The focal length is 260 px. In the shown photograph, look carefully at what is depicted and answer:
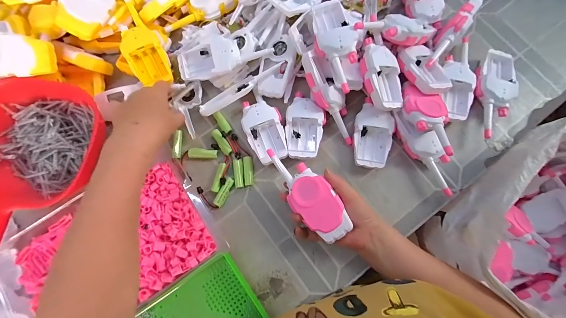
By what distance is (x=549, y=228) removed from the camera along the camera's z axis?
1.809 feet

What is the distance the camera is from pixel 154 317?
1.355 ft

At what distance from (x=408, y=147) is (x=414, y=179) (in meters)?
0.061

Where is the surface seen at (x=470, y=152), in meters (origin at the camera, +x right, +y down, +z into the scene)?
(0.333, -0.012, 0.470)

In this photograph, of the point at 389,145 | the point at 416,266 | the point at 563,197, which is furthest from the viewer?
the point at 563,197

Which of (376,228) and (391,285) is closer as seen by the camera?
(391,285)

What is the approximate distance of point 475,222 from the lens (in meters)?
0.396

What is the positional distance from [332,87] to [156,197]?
13.63 inches

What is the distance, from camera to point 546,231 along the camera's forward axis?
1.827ft

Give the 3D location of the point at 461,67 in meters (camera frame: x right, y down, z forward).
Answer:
(0.318, -0.164, 0.472)

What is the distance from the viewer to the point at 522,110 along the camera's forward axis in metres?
0.474

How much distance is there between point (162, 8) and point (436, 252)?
0.720 m

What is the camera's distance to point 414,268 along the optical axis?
15.32 inches

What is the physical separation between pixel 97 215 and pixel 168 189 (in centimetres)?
16.0

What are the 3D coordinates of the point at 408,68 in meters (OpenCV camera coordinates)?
(0.214, -0.155, 0.451)

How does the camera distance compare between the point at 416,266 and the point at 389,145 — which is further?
the point at 389,145

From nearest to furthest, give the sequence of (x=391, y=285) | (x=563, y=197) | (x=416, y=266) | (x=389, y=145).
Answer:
1. (x=391, y=285)
2. (x=416, y=266)
3. (x=389, y=145)
4. (x=563, y=197)

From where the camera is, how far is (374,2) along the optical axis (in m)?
0.495

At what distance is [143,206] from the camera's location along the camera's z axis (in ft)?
1.453

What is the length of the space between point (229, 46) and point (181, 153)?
0.205 metres

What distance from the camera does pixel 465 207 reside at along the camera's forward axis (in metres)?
0.497

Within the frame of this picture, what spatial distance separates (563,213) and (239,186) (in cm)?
62.9
